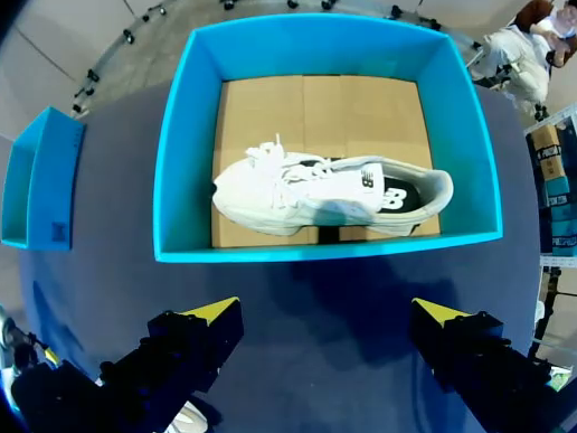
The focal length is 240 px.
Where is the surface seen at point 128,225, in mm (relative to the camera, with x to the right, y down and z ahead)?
(-299, 16, 362)

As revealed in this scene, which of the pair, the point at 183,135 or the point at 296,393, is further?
the point at 296,393

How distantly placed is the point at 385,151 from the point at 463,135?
127 mm

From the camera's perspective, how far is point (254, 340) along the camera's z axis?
0.327 meters

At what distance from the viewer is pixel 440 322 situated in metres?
0.067

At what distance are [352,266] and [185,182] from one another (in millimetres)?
254

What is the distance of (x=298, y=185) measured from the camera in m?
0.245

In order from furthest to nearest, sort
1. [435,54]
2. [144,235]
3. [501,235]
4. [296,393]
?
1. [144,235]
2. [296,393]
3. [435,54]
4. [501,235]

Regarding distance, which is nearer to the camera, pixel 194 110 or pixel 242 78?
pixel 194 110

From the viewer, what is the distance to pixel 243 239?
33.5 centimetres

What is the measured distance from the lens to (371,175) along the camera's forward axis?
227 mm

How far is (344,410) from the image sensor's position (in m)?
0.302

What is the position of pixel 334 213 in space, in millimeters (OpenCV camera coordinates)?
(47, -3, 235)

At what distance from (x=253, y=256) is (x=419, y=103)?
0.377 meters

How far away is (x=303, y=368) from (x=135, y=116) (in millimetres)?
562

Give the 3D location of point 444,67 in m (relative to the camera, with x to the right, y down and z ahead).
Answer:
(0.222, -0.228, 0.243)

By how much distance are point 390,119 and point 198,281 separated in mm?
404

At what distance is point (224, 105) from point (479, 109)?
0.382 m

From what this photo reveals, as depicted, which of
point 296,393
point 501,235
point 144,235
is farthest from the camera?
point 144,235

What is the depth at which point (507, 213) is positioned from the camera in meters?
0.310

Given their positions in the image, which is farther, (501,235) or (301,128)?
(301,128)

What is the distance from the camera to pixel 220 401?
32.0 centimetres

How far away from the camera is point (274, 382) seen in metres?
0.318
